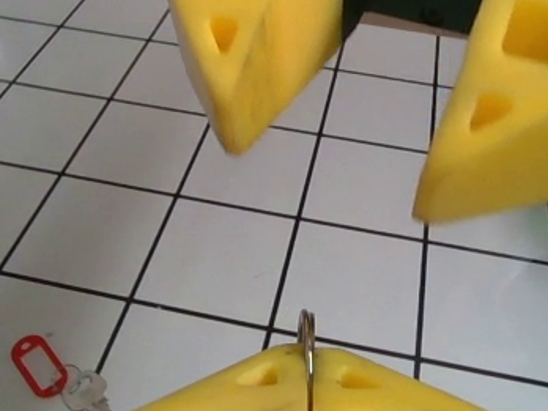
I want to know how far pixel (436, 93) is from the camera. 600 mm, roughly.
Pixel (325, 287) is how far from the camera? Pixel (325, 287) sits about 453 mm away.
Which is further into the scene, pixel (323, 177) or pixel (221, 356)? The farther one is pixel (323, 177).
